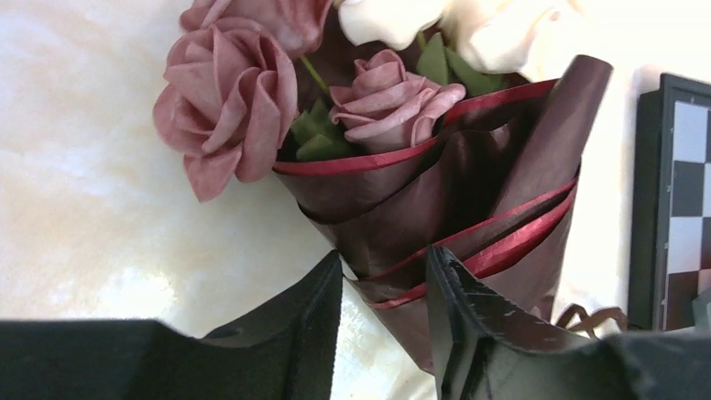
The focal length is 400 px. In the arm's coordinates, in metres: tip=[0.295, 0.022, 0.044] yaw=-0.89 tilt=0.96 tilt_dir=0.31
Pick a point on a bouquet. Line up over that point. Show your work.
Bouquet: at (348, 88)
Spot straight below the gripper: (388, 256)
Gap right in the picture ≈ -0.020 m
Gap up in the picture ≈ 0.058 m
Picture right, in the arm's axes = (cos(yaw), sin(yaw)) = (cos(-0.89), sin(-0.89)) = (0.629, -0.777)
Picture up, in the arm's axes = (-sin(yaw), cos(yaw)) = (0.777, 0.629)
Move = gap right · picture right + gap up · picture up = -0.020 · (0.629, -0.777) + 0.058 · (0.777, 0.629) = (0.032, 0.052) m
Target = tip + move = (0.295, 0.022) + (0.032, 0.052) = (0.327, 0.074) m
Length of the move = √(0.032² + 0.052²) = 0.061 m
Lined up before the move (within 0.02 m)? 0.061 ≥ 0.02, so no
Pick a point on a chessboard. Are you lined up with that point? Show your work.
Chessboard: at (701, 180)
Spot straight below the gripper: (388, 256)
Gap right in the picture ≈ 0.232 m
Gap up in the picture ≈ 0.036 m
Picture right, in the arm's axes = (cos(yaw), sin(yaw)) = (cos(-0.89), sin(-0.89)) = (0.629, -0.777)
Picture up, in the arm's axes = (-sin(yaw), cos(yaw)) = (0.777, 0.629)
Move = gap right · picture right + gap up · picture up = 0.232 · (0.629, -0.777) + 0.036 · (0.777, 0.629) = (0.174, -0.158) m
Target = tip + move = (0.295, 0.022) + (0.174, -0.158) = (0.469, -0.136) m
Length of the move = √(0.174² + (-0.158)²) = 0.235 m
Lined up (within 0.02 m)? 0.235 ≥ 0.02, so no
